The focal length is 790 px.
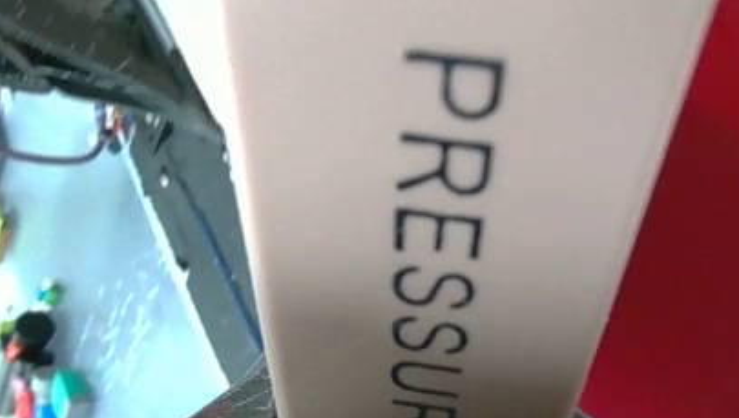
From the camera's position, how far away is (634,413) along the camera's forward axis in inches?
12.35

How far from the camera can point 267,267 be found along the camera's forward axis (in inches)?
2.40

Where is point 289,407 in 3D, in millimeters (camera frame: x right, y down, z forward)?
(-7, 19, 74)

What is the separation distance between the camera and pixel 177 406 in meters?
0.658

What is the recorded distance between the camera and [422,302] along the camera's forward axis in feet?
0.197

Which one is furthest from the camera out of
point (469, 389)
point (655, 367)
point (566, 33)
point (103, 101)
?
point (103, 101)

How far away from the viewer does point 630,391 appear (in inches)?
12.43

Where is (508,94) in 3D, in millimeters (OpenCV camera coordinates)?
(8, -7, 47)

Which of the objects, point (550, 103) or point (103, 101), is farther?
point (103, 101)

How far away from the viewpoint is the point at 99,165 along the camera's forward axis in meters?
0.780

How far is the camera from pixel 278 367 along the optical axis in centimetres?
7.0

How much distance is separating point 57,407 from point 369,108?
34.24 inches

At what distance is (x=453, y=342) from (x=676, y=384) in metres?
0.269

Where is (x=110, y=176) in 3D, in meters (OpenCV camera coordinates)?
(-0.242, -0.030, 0.758)

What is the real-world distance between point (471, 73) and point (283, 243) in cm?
2.0

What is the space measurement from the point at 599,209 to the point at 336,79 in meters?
0.019

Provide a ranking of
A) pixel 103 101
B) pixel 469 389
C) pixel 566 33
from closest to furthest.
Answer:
pixel 566 33
pixel 469 389
pixel 103 101

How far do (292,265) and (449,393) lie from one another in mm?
18

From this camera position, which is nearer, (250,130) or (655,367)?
(250,130)

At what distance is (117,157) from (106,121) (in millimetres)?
37

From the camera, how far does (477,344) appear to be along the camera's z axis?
0.062 metres

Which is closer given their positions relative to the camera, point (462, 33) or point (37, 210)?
point (462, 33)

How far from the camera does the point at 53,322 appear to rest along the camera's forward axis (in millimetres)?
892
